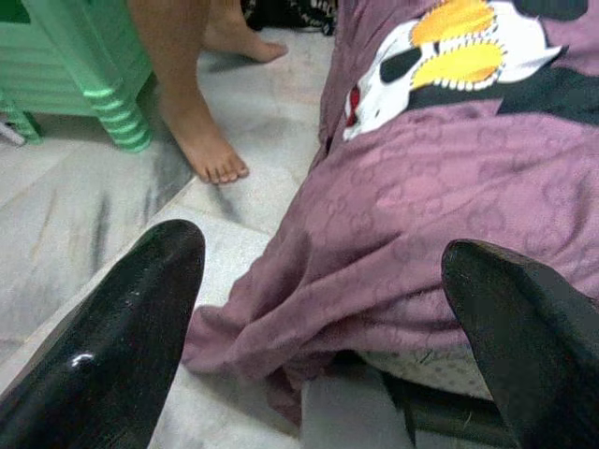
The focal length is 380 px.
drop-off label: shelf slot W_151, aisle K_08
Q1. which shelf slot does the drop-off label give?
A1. The shelf slot is W_151.

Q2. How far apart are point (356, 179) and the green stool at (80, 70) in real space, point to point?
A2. 73 centimetres

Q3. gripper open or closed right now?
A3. The gripper is open.

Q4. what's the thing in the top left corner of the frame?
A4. It's a green plastic stool, only partly in view.

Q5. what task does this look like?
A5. Handling or straightening a cloth

